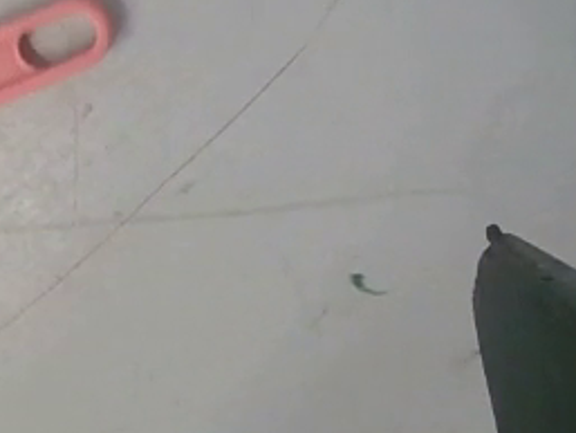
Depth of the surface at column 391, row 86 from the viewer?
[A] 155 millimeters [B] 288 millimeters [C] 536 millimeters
[B] 288 millimeters
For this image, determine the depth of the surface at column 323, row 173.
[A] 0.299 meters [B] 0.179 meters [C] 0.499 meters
[A] 0.299 meters
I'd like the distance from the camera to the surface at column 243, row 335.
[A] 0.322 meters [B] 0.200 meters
[A] 0.322 meters
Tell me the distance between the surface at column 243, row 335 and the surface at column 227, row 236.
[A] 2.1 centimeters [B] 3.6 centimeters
[B] 3.6 centimeters
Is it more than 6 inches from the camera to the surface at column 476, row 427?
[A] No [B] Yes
[B] Yes
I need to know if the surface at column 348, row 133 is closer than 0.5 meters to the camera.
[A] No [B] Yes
[B] Yes
